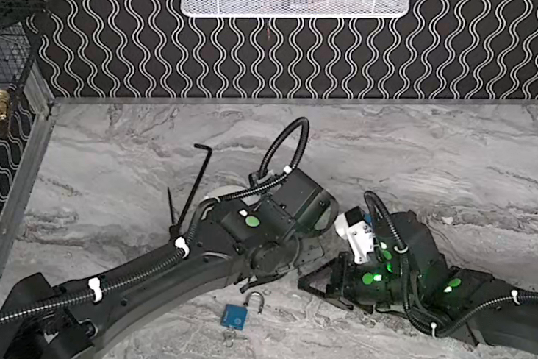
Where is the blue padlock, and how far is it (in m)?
(233, 315), 0.908 m
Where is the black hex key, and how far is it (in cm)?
(201, 173), 110.1 cm
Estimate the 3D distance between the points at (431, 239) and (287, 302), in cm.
34.6
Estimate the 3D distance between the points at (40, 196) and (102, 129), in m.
0.196
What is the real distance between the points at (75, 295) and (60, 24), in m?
0.793
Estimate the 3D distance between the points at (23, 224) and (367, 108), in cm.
73.9
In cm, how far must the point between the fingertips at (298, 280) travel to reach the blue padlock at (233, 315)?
15.4
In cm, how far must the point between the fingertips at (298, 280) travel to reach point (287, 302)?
12.1
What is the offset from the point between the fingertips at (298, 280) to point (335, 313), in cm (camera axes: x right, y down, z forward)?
6.6, 7.5, 9.6
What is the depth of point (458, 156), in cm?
113.2
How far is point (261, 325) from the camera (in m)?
0.909
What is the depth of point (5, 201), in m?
1.108
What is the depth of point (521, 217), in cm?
104.3
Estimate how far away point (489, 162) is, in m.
1.119
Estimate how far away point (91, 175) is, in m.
1.093
